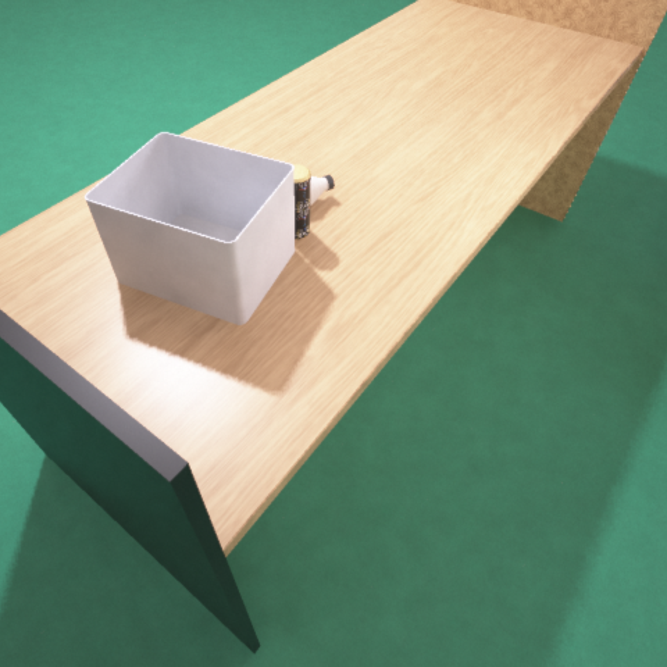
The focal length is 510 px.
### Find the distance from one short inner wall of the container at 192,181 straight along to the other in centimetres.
around 25.8 centimeters

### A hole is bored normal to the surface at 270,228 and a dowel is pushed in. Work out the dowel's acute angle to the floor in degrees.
around 0°

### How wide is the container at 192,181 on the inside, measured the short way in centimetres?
around 21.1 centimeters

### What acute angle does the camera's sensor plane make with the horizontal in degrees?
around 40°

